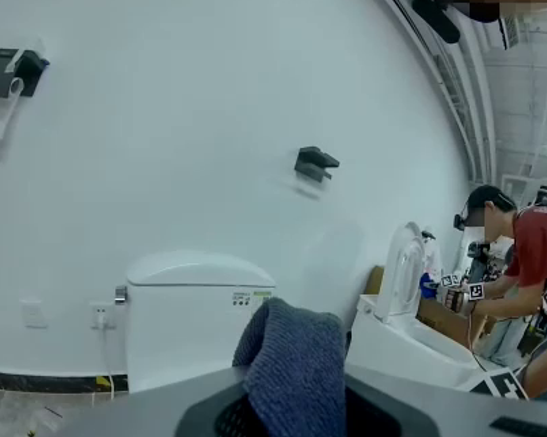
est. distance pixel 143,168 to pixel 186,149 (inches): 6
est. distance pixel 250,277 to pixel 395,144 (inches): 56
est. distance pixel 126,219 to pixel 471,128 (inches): 135
